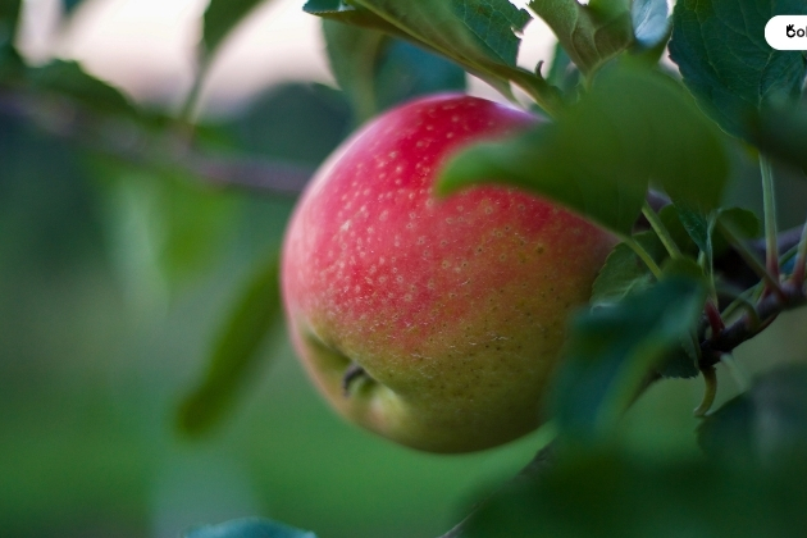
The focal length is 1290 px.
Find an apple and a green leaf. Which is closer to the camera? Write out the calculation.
Apple: at (432, 282), depth ≈ 25.7 cm
Green leaf: at (609, 150), depth ≈ 20.4 cm
Comparison: 20.4 < 25.7
Answer: green leaf
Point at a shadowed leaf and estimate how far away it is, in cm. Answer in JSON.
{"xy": [235, 352], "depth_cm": 37.9}
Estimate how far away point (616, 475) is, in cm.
20.1
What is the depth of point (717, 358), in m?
0.243
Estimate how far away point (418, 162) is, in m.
0.266
